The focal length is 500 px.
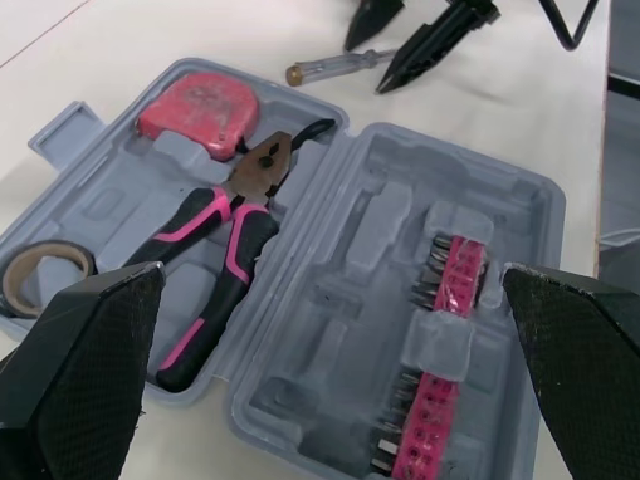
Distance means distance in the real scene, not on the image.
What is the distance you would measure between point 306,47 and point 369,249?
0.629 feet

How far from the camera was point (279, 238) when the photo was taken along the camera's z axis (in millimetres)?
242

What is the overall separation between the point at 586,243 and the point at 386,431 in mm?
165

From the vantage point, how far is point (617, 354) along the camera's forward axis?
7.0 centimetres

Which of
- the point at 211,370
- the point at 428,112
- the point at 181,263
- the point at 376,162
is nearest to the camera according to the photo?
the point at 211,370

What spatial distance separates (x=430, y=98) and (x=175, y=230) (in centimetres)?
20.5

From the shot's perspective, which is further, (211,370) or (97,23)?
(97,23)

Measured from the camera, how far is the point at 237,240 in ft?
0.776

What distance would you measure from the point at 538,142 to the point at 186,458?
0.285 metres

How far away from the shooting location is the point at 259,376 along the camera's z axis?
0.666ft

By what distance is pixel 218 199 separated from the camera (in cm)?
24.7

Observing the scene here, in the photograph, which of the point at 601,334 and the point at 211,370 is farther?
the point at 211,370

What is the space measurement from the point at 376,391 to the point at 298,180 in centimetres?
11.7

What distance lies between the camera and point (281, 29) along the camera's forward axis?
0.376 metres

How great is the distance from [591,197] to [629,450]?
274 mm

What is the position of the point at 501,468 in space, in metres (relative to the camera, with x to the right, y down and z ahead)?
(0.072, 0.091, 0.199)

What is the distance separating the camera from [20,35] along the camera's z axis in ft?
1.115

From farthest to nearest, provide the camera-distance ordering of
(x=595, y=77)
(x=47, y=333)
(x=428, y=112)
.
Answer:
(x=595, y=77), (x=428, y=112), (x=47, y=333)

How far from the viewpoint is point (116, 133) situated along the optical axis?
0.267 metres

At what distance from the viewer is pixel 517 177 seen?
0.286 m

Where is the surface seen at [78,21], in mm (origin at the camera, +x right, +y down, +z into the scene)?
(-181, -164, 357)

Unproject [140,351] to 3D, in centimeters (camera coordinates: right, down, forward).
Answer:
(-3.2, 2.0, 8.6)

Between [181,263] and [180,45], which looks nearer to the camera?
[181,263]
